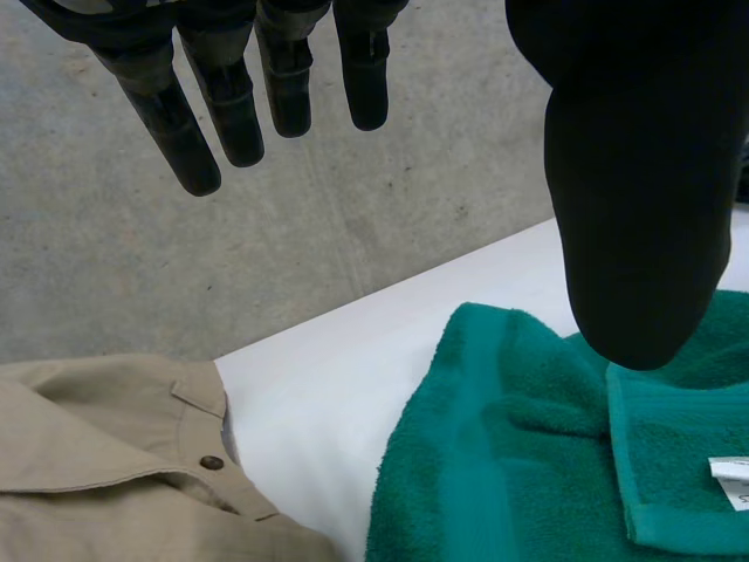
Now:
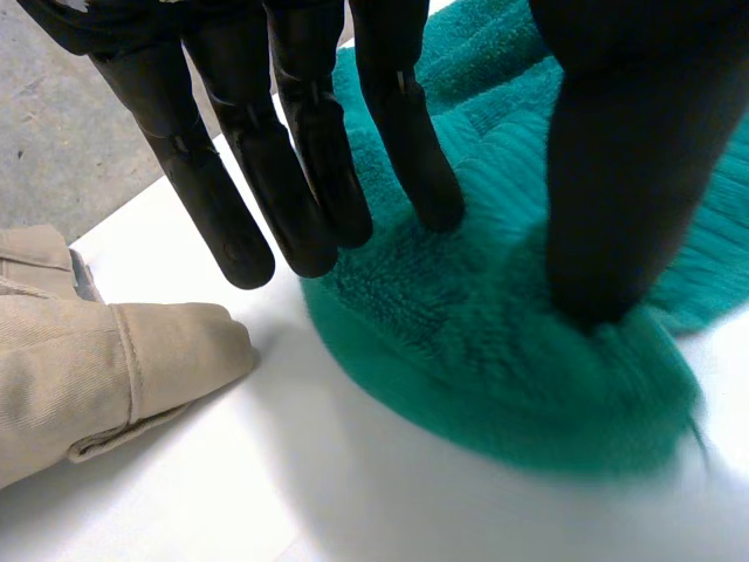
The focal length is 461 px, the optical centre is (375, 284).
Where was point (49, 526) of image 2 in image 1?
out of view
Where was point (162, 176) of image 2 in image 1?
[297, 324]
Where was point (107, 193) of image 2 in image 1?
[254, 328]
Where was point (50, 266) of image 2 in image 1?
[212, 412]
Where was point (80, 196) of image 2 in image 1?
[235, 325]
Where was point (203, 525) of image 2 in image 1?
out of view
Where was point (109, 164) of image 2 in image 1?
[264, 307]
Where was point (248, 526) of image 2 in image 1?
out of view
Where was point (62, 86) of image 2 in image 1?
[255, 248]
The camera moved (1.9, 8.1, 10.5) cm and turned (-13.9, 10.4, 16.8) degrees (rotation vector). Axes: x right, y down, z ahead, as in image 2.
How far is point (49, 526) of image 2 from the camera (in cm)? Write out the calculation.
Same point in image 1: out of view, so can't triangulate
Estimated depth ≈ 14.1 cm
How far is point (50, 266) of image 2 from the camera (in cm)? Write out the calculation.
Same point in image 1: (212, 412)
Lens distortion: small
With the camera's turn undone = (212, 412) rotated by (13.9, -10.4, -16.8) degrees = (153, 358)
Disparity in x = 153 − 50 = 103 px
Pixels from centre = 153 − 375 = -222 px
Depth = (focal length × move right − pixels from centre × move ahead) / disparity = (461 × 1.9 − (-222) × 10.5) / 103 = (875.9 − (-2331)) / 103 = 3206.9 / 103 = 31.1 cm
